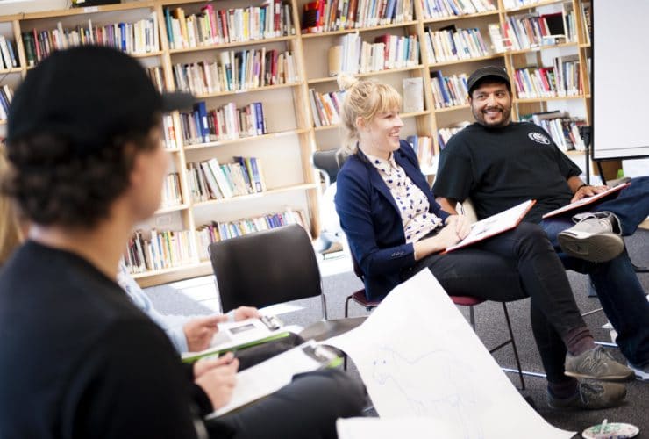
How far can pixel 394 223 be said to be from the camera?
9.62 feet

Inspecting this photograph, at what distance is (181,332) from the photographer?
5.65 feet

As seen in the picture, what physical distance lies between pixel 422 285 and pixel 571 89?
14.1 feet

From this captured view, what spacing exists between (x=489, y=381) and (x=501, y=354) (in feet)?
4.07

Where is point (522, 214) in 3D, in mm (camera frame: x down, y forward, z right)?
(-17, 2676, 680)

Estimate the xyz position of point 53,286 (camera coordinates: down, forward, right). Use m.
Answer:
(0.08, 0.93, -0.33)

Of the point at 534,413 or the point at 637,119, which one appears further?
the point at 637,119

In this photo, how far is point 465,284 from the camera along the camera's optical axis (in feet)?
9.04

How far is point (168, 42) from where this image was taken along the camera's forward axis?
625cm

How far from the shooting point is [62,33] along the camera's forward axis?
20.1 feet

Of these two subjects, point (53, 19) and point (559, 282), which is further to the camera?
point (53, 19)

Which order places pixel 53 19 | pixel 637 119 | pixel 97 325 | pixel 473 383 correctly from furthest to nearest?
1. pixel 53 19
2. pixel 637 119
3. pixel 473 383
4. pixel 97 325

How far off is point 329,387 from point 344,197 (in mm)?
1567

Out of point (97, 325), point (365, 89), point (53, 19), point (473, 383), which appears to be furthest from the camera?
point (53, 19)

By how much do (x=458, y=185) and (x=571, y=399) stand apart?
1.03m

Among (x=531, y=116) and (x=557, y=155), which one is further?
(x=531, y=116)

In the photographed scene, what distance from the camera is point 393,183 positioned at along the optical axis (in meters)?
3.02

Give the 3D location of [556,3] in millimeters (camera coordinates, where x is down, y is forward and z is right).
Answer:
(-1740, 6289, 1874)

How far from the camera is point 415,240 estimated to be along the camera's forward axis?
2.98 meters

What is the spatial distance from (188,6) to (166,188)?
1514 mm

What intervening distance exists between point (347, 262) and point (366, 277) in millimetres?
3335

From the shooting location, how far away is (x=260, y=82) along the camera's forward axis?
254 inches

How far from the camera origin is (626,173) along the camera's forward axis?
5.73 meters
